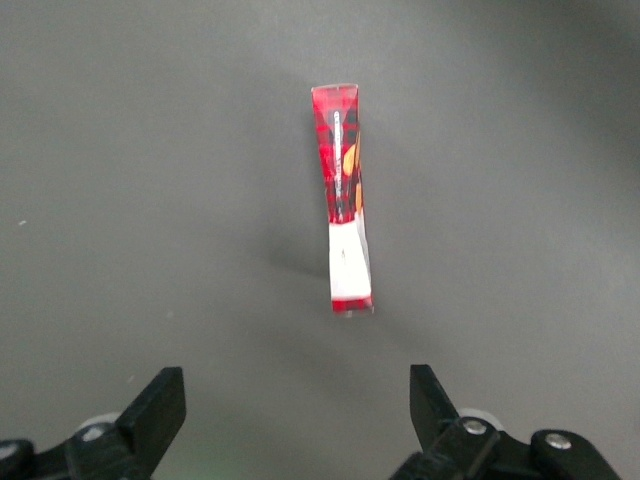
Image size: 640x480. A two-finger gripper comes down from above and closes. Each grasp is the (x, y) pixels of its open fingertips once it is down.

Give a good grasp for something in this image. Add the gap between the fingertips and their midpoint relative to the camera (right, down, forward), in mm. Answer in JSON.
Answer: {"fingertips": [[317, 205], [366, 201]], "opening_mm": 49, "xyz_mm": [19, -41, 381]}

